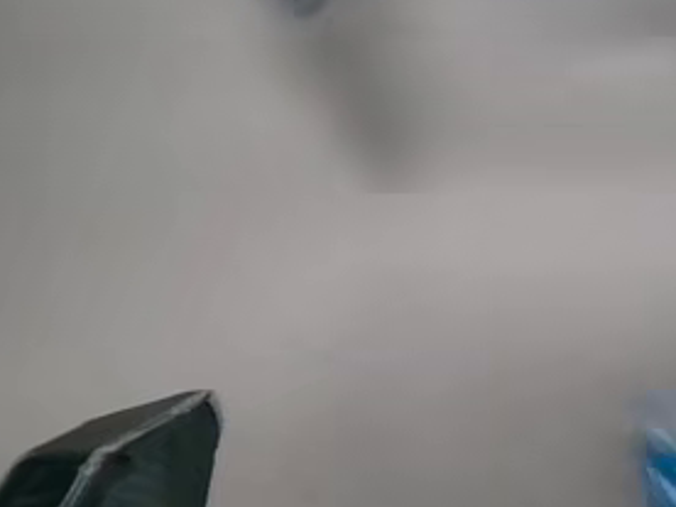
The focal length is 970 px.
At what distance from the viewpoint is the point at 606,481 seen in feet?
0.498

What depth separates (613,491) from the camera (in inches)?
5.93

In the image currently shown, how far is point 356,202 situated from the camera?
18.4 cm

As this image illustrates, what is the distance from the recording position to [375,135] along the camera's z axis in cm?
19.2

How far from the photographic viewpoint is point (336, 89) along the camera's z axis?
0.198 meters
